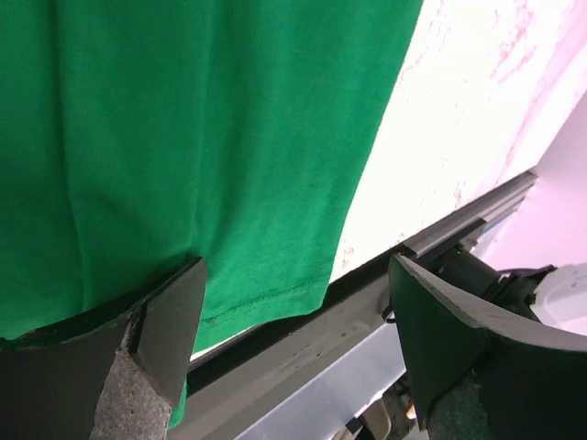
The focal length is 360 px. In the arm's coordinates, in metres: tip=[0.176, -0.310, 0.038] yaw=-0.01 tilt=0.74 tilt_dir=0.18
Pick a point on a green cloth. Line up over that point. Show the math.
Green cloth: pixel (171, 128)
Going straight down, the gripper lands at: (258, 235)
Offset right in the image ≈ -0.027 m
Offset up in the image ≈ 0.066 m
Image right, in the arm's axes = (cos(yaw), sin(yaw)) = (cos(-0.01), sin(-0.01)) = (1.000, -0.010)
Image up, in the arm's axes = (-sin(yaw), cos(yaw)) = (0.010, 1.000)
Move = offset right · image right + offset up · image up = -0.027 · (1.000, -0.010) + 0.066 · (0.010, 1.000) = (-0.026, 0.066) m
Goal = tip + move = (0.176, -0.310) + (-0.026, 0.066) = (0.150, -0.244) m
Length of the move = √((-0.026)² + 0.066²) = 0.071 m
Already lined up (within 0.02 m)? 0.071 ≥ 0.02, so no
